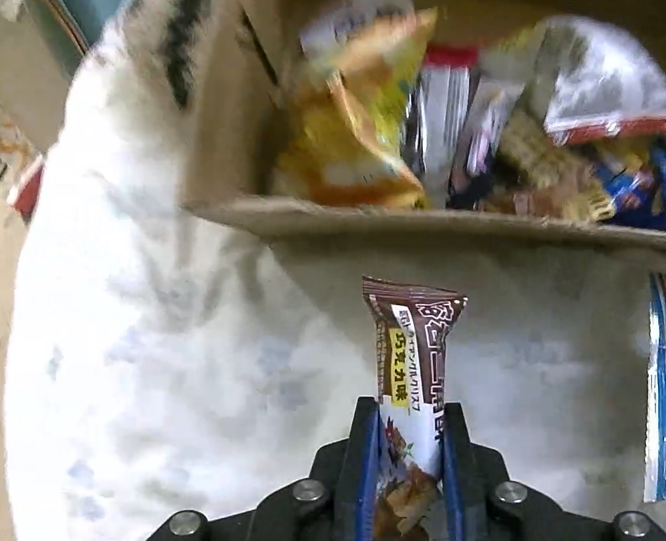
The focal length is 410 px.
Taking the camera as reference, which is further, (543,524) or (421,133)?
(421,133)

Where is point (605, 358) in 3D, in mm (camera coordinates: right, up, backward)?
(139, -44, -171)

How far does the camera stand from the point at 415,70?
15.1cm

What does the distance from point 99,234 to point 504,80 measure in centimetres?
26.1

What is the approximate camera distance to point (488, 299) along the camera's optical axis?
0.191 m

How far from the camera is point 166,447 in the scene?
17.7 cm

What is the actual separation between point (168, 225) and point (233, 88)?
10.9 cm

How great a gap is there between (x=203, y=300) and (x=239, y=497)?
101 mm

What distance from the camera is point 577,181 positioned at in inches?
6.76

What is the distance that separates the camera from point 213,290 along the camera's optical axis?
21.1 centimetres

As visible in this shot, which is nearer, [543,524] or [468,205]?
[543,524]

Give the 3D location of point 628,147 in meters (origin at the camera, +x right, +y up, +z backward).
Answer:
(0.150, 0.070, -0.165)

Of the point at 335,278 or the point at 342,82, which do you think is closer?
the point at 342,82

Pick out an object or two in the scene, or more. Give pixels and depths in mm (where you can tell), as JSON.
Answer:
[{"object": "brown chocolate bar", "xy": [411, 364], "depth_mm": 104}, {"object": "nearly full box", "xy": [489, 226]}]

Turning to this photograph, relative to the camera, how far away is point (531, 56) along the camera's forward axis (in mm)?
180

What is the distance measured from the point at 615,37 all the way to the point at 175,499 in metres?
0.322

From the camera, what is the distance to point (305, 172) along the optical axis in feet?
0.534

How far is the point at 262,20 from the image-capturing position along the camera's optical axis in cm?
17.5
